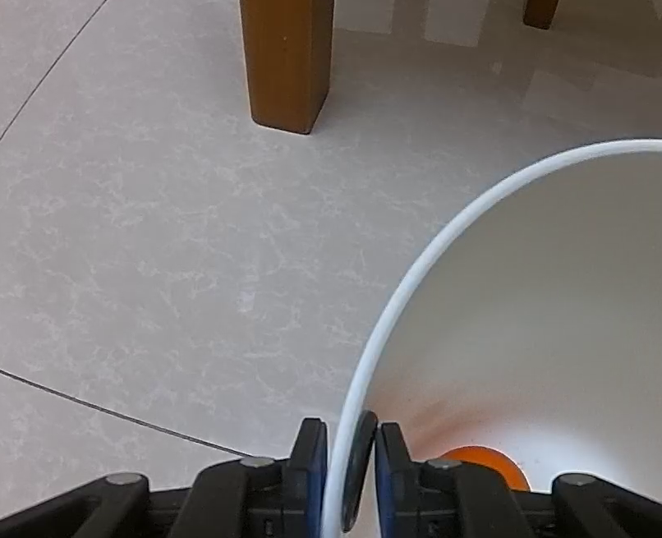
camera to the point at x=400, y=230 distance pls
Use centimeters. 45.9 cm.
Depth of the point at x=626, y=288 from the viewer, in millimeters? 183 mm.
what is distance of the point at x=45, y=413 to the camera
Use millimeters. 383 mm.
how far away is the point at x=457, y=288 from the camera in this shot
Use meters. 0.161 m.
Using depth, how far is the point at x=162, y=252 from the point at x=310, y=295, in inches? 4.6 in.
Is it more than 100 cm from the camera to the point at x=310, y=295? No.
